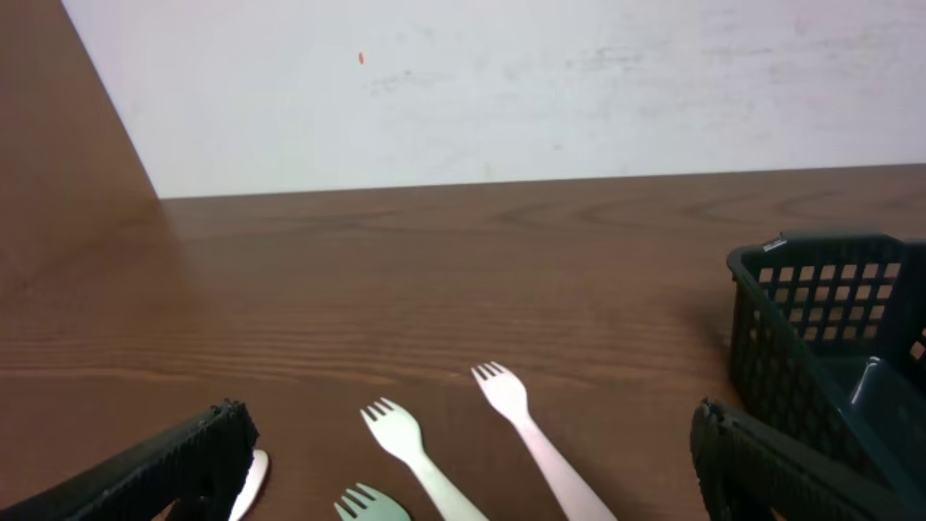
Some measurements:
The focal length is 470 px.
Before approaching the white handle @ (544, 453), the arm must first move 2 inches to the right and 6 inches down.
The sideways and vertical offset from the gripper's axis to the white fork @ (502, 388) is 1 inch to the right and 6 inches down.
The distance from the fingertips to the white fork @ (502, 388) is 9 inches.
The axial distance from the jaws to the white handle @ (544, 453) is 5 inches.
